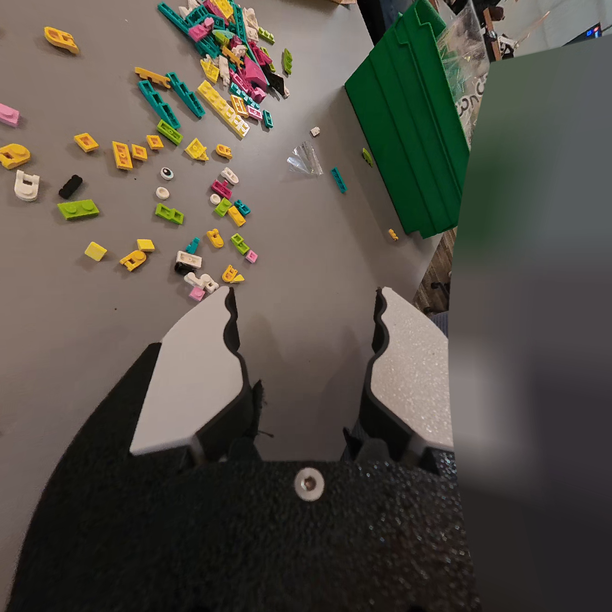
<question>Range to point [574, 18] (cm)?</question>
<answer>425.5 centimetres</answer>
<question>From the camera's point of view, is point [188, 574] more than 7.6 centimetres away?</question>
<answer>Nope</answer>
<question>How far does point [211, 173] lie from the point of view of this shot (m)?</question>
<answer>0.213 metres</answer>
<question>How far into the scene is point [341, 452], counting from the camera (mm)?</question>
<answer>258 millimetres</answer>
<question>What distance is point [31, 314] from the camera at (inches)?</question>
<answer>5.0 inches</answer>
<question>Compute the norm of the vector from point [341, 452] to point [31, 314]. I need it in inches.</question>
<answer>10.2 inches</answer>
